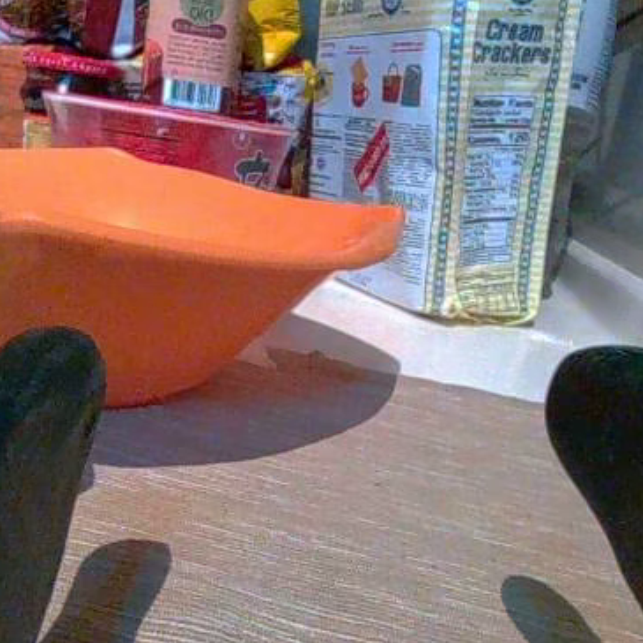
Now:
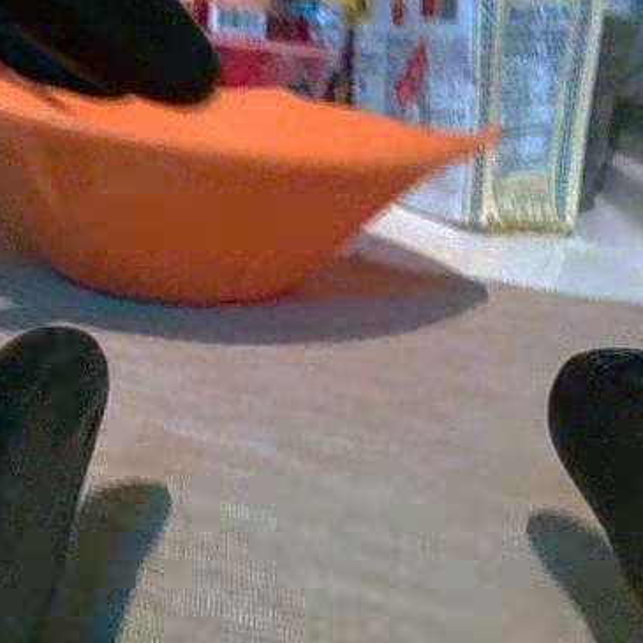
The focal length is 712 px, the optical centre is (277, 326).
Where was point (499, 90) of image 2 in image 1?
[461, 176]
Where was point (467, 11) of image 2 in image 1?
[430, 96]
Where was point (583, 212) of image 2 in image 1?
[544, 301]
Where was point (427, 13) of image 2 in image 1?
[388, 95]
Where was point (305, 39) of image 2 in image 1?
[262, 116]
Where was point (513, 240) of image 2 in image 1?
[475, 330]
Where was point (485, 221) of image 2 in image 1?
[446, 309]
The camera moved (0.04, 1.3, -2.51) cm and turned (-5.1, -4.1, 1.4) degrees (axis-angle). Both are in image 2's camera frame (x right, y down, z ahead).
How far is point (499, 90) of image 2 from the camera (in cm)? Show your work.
Same point in image 1: (461, 176)
Lens distortion: small
Corrected for the turn = (461, 176) rotated by (5.1, 4.1, -1.4) degrees = (517, 99)
Parallax in x = 517 - 499 = 18 px
Pixels from centre = 517 - 277 = 240 px
Depth = (focal length * move right - pixels from centre * move ahead) / parallax = (712 * 0.04 - 240 * (-2.51)) / 18 = (28.48 - (-602.4)) / 18 = 630.88 / 18 = 35.0 cm
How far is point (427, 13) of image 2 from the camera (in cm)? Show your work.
Same point in image 1: (388, 95)
Lens distortion: small
Corrected for the turn = (388, 95) rotated by (5.1, 4.1, -1.4) degrees = (439, 15)
Parallax in x = 439 - 427 = 12 px
Pixels from centre = 439 - 277 = 162 px
Depth = (focal length * move right - pixels from centre * move ahead) / parallax = (712 * 0.04 - 162 * (-2.51)) / 12 = (28.48 - (-406.62)) / 12 = 435.1 / 12 = 36.3 cm
